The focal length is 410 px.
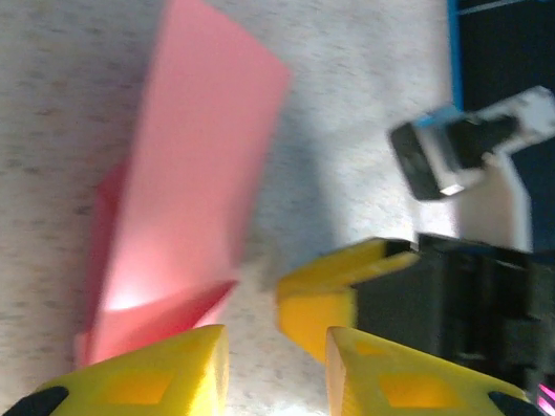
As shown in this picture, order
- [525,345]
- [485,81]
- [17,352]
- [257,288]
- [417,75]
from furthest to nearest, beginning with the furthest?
[485,81]
[417,75]
[257,288]
[525,345]
[17,352]

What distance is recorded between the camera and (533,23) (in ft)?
1.640

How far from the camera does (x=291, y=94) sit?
23.6 cm

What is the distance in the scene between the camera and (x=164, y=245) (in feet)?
0.484

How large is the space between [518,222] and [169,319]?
0.509 feet

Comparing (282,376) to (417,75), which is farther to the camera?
(417,75)

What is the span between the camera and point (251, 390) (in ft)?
0.712

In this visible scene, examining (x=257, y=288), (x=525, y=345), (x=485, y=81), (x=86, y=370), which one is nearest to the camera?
(x=86, y=370)

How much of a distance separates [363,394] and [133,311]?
0.308ft

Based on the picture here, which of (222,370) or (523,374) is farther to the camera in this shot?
(523,374)

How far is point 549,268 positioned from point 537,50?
47.5 cm

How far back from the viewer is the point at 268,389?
22.9 cm

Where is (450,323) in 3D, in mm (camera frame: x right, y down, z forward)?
(66, 44, 158)

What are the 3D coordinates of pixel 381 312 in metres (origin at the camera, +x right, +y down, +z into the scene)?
(0.039, 0.039, 0.154)

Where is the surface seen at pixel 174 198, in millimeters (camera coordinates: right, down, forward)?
(-38, -4, 150)

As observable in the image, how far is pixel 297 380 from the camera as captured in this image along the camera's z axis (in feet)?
0.828

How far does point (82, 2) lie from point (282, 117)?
4.69 inches

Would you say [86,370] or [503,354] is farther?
[503,354]

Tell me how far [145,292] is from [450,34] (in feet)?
1.672

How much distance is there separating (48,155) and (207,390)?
0.099 meters

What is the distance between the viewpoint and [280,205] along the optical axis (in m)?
0.232

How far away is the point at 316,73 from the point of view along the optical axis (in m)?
0.257

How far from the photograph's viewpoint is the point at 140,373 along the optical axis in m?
0.071
